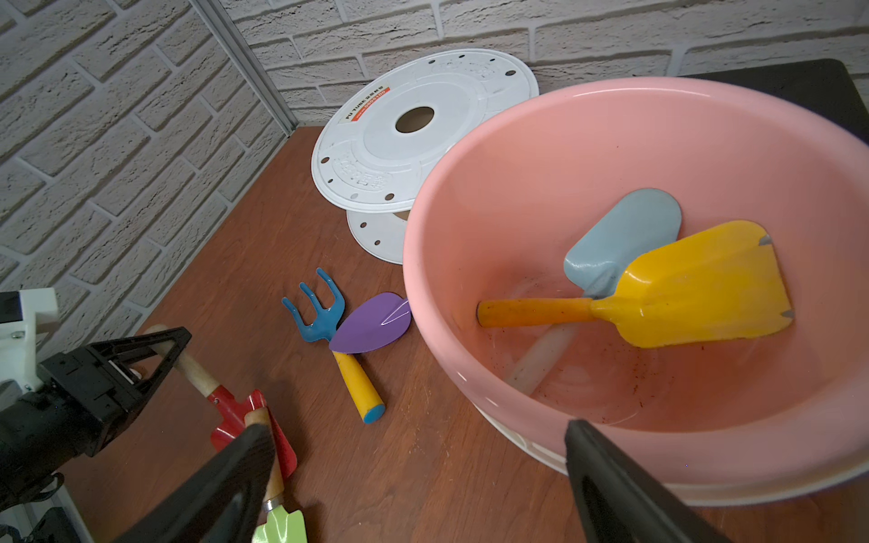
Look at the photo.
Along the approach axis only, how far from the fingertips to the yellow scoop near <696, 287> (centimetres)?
9.9 centimetres

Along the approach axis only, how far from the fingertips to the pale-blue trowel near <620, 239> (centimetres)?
16.6 centimetres

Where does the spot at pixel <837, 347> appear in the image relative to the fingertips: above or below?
above

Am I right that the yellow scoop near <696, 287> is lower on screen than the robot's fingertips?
no

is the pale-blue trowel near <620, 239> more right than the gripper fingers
yes

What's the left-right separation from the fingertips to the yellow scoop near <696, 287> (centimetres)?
right 16.7 centimetres

